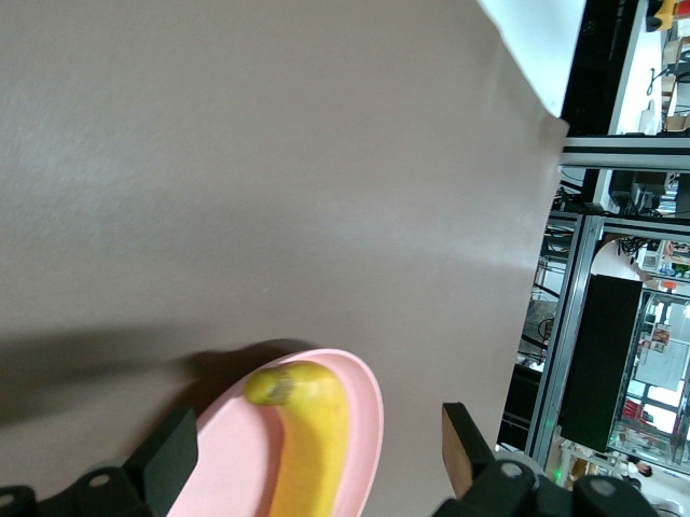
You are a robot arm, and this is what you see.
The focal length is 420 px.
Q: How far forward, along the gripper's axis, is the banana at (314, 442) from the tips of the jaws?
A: About 6.4 cm, forward only.
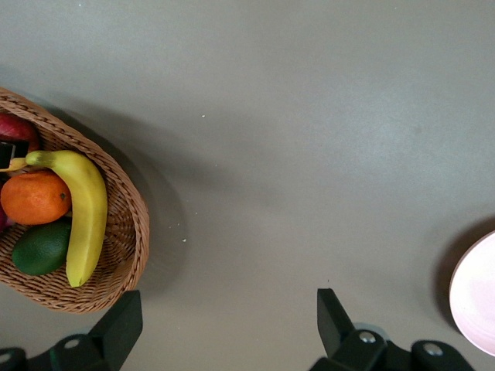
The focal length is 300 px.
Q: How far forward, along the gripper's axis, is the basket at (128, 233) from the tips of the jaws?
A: About 26.2 cm, forward only.
